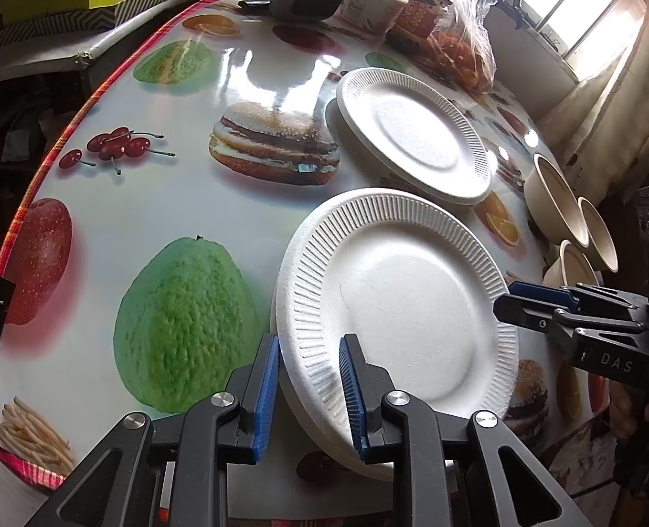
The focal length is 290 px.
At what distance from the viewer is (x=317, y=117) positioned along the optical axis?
0.733ft

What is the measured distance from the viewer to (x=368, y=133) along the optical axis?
0.212 meters

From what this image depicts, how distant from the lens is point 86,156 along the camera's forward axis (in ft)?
0.454

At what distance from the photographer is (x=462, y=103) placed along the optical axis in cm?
37.1

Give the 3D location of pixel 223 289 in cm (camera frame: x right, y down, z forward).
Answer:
(-5.1, 1.3, 14.3)

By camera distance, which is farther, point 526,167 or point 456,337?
point 526,167

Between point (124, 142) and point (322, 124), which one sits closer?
point (124, 142)

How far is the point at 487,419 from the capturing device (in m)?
0.067

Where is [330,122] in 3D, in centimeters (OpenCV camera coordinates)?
(0.6, -11.8, 22.6)

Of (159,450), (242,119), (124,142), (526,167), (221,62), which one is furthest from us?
(526,167)

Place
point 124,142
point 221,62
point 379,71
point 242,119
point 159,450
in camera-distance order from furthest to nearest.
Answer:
point 379,71
point 221,62
point 242,119
point 124,142
point 159,450

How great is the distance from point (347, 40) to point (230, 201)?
0.341 m

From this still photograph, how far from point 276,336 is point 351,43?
40.7cm

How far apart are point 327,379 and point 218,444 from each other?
0.067 m

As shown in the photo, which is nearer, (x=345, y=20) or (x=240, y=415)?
(x=240, y=415)

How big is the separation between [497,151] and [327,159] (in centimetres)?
28.7

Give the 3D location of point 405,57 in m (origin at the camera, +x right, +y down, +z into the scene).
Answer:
(0.136, -0.334, 0.378)

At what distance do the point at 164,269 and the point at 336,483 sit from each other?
14.3cm

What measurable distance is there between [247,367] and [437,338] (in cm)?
11.7

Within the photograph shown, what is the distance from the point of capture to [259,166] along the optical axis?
182 mm

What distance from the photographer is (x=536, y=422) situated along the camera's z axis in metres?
0.180

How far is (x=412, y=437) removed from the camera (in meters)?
0.062

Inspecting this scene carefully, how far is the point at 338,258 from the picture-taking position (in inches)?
6.07
